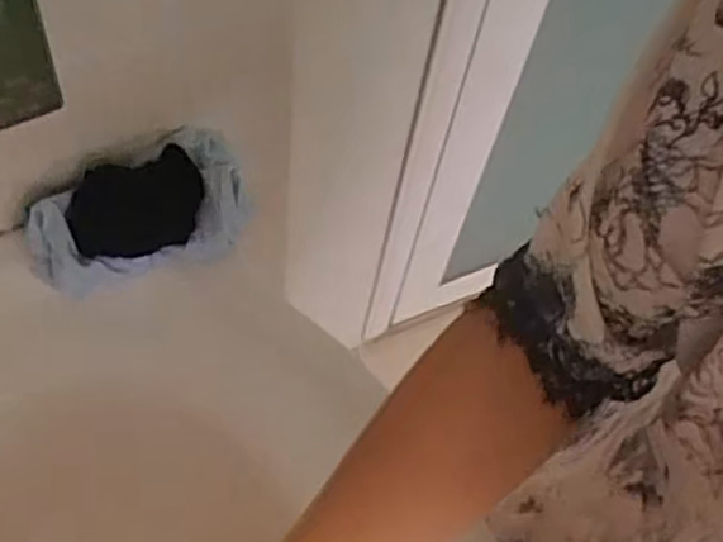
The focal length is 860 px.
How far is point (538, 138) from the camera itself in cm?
125.2

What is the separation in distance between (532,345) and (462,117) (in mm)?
745

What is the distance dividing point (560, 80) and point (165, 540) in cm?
74.6

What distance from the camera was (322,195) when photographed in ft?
3.476

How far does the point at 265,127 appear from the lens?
35.29 inches

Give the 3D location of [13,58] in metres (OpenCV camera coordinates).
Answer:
(-0.175, -0.107, 0.420)

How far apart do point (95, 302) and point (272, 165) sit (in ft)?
1.144

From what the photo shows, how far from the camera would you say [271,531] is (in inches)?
29.45

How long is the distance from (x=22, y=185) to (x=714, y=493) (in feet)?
1.618

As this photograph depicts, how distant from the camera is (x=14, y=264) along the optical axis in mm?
633

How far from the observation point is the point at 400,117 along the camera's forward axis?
102.9 cm

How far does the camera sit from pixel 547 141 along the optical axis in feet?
4.156

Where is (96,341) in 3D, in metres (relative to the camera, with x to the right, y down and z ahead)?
(-0.208, 0.055, 0.650)

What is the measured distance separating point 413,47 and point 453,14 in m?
0.049

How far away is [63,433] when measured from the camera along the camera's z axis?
67.3 cm

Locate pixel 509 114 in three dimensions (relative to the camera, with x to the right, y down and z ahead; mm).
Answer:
(183, -198, 1170)

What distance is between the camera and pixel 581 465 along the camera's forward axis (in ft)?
1.695
